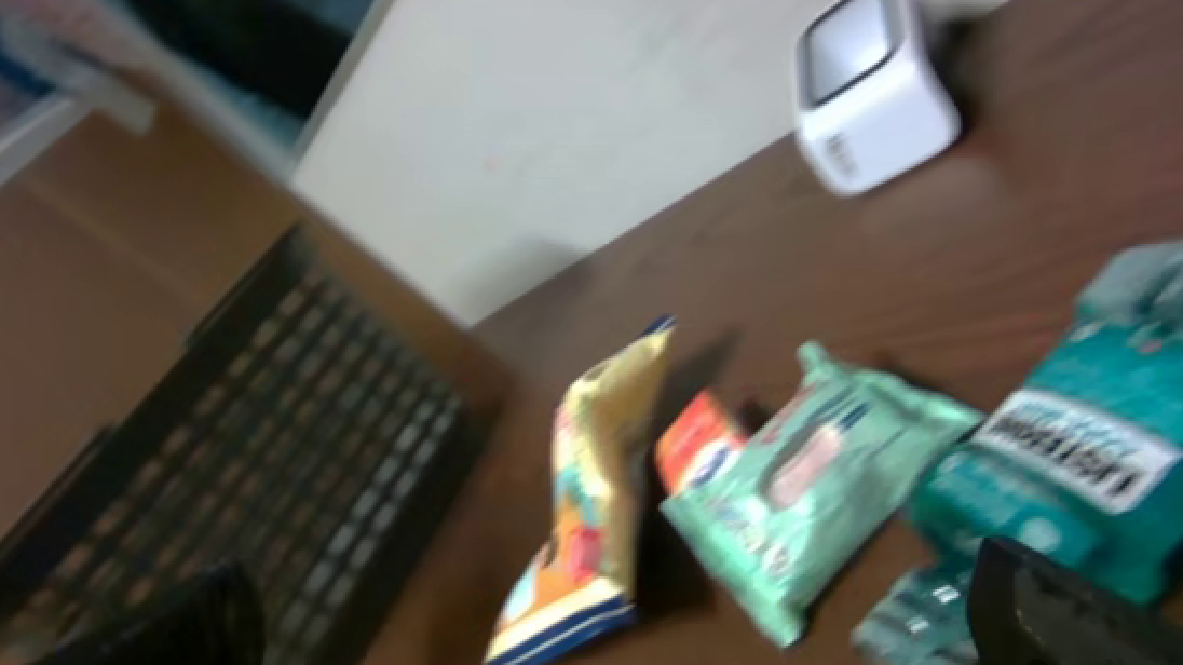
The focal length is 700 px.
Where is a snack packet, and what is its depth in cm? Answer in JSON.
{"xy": [568, 605], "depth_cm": 33.7}
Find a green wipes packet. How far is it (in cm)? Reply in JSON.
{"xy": [773, 521], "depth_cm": 29.1}
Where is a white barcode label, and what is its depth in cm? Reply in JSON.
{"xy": [1071, 441], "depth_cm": 21.8}
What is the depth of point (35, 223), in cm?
84.7
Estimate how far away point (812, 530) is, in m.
0.281
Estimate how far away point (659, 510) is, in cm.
42.0
